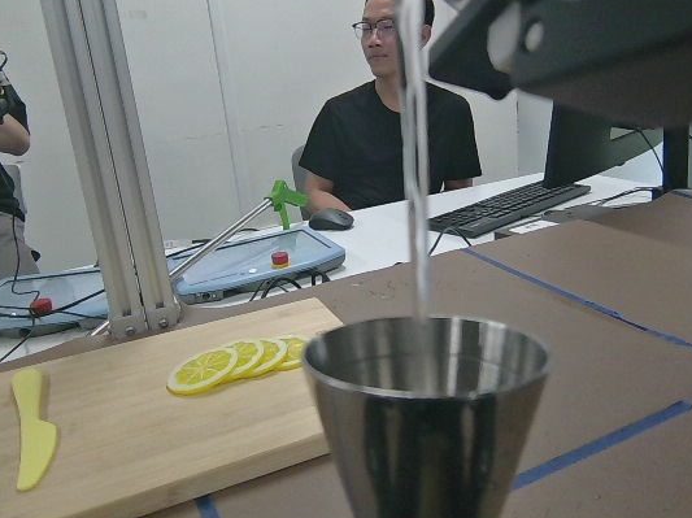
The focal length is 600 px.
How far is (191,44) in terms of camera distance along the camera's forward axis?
7.877 ft

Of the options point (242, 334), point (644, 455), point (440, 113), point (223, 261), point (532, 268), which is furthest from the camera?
point (440, 113)

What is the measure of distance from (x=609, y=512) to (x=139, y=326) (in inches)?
18.34

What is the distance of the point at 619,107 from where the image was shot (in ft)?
0.30

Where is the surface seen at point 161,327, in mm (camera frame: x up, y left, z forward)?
(-71, 189, 634)

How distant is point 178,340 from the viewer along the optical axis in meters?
0.57

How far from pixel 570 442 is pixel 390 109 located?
1441 millimetres

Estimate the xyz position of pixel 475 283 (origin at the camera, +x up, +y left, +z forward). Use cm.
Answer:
(-2.8, -14.8, 68.1)

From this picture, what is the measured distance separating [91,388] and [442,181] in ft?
4.56

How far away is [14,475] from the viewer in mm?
402

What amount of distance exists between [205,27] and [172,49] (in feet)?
0.53

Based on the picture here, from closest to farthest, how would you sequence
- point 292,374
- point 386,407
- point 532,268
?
point 386,407 < point 292,374 < point 532,268

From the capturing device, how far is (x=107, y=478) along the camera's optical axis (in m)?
0.39

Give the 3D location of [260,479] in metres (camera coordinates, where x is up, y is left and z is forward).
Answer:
(-0.142, 0.055, 0.397)

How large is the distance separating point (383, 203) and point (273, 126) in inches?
41.13

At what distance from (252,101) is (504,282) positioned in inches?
82.00

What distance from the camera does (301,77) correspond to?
261.9 cm

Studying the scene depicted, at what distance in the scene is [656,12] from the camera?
0.236ft

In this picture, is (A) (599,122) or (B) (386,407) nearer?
(B) (386,407)

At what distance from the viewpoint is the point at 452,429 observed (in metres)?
0.13

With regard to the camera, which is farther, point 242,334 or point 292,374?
point 242,334

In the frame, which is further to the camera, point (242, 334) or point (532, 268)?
point (532, 268)

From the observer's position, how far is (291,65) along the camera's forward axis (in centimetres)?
258.7
